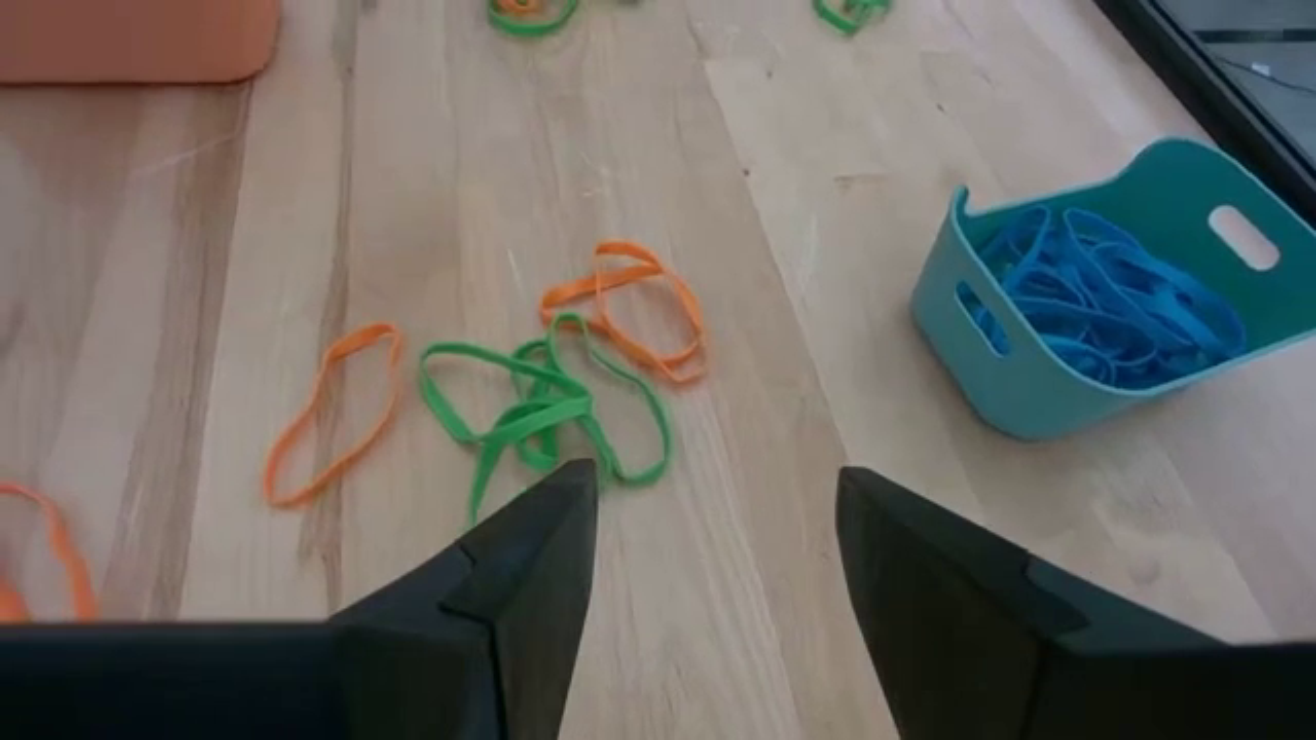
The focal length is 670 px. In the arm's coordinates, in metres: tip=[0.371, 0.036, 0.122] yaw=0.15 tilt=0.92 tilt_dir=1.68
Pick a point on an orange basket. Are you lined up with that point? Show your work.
Orange basket: at (70, 40)
Spot straight below the gripper: (669, 640)
Offset right in the picture ≈ -0.265 m
Offset up in the picture ≈ 0.234 m
Picture right, in the arm's axes = (cos(yaw), sin(yaw)) = (cos(0.15), sin(0.15)) = (0.989, 0.149)
Picture up, in the arm's axes = (-sin(yaw), cos(yaw)) = (-0.149, 0.989)
Move = offset right × picture right + offset up × picture up = -0.265 × (0.989, 0.149) + 0.234 × (-0.149, 0.989) = (-0.297, 0.192) m
New position = tip + move = (0.371, 0.036) + (-0.297, 0.192) = (0.074, 0.228) m
Distance to move = √((-0.297)² + 0.192²) = 0.354 m
Lined up (within 0.02 m)? 0.354 ≥ 0.02, so no
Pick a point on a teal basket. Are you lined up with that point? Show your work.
Teal basket: at (1035, 399)
Spot straight below the gripper: (669, 640)
Offset right in the picture ≈ 0.132 m
Offset up in the picture ≈ 0.079 m
Picture right, in the arm's axes = (cos(yaw), sin(yaw)) = (cos(0.15), sin(0.15)) = (0.989, 0.149)
Picture up, in the arm's axes = (-sin(yaw), cos(yaw)) = (-0.149, 0.989)
Move = offset right × picture right + offset up × picture up = 0.132 × (0.989, 0.149) + 0.079 × (-0.149, 0.989) = (0.119, 0.098) m
New position = tip + move = (0.371, 0.036) + (0.119, 0.098) = (0.490, 0.134) m
Distance to move = √(0.119² + 0.098²) = 0.154 m
Lined up (within 0.02 m)? 0.154 ≥ 0.02, so no
